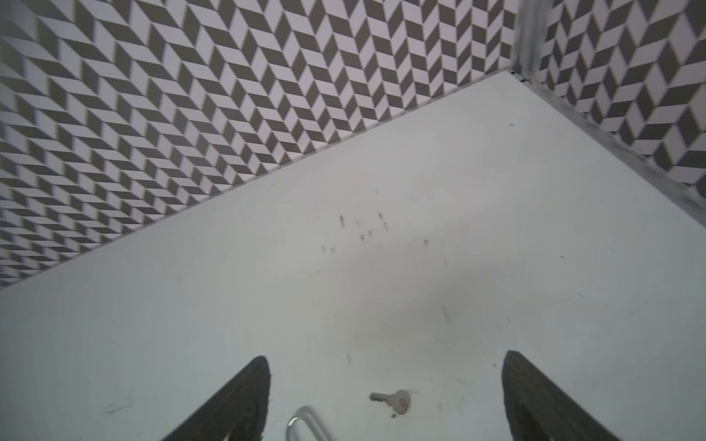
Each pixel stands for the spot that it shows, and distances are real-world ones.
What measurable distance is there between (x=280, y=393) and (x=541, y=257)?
26.8 centimetres

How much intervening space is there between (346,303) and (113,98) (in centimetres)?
40.8

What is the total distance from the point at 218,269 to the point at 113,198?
0.278 metres

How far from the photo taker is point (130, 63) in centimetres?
31.0

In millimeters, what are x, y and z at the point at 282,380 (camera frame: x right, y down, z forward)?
(-94, 130, 233)

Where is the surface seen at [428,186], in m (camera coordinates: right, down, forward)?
(0.061, -0.057, 0.307)

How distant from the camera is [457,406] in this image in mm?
185

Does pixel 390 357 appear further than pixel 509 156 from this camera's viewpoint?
No

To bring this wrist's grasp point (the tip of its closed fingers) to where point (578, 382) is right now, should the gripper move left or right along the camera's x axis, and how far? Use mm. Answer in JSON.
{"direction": "right", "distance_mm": 140}

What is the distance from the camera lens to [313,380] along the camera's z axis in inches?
8.84

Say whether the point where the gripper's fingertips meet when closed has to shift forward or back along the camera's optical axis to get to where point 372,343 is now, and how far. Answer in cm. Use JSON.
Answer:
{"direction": "forward", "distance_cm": 13.3}

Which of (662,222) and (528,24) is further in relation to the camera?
(528,24)

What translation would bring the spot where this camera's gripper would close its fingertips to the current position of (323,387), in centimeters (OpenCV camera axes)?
(-5.1, 7.8, 12.5)

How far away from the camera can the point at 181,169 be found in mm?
421

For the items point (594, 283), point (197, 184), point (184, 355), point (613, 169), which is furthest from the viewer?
point (197, 184)

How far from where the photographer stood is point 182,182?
43.8cm

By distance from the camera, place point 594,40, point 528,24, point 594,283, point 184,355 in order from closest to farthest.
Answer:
point 594,283 → point 184,355 → point 594,40 → point 528,24

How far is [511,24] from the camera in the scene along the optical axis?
376mm

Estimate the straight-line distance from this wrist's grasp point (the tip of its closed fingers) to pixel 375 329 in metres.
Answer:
0.142

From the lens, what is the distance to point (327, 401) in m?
0.213

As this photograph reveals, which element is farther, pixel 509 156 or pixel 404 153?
pixel 404 153

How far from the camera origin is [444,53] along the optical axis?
38.6cm

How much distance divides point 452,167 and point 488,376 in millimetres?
220

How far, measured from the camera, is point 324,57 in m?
0.353

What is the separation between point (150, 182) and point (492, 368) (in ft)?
1.859

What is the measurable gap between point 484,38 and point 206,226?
52.4cm

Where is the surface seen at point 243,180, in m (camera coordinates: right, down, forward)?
(-0.259, -0.096, 0.464)
